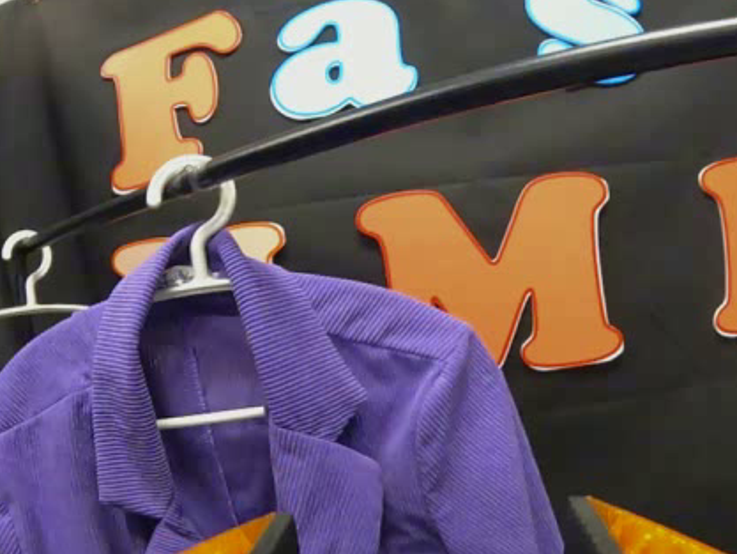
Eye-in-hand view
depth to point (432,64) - 82.1 cm.
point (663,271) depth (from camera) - 76.2 cm.
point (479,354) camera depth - 38.2 cm.
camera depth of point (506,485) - 36.0 cm.
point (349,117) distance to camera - 28.3 cm.
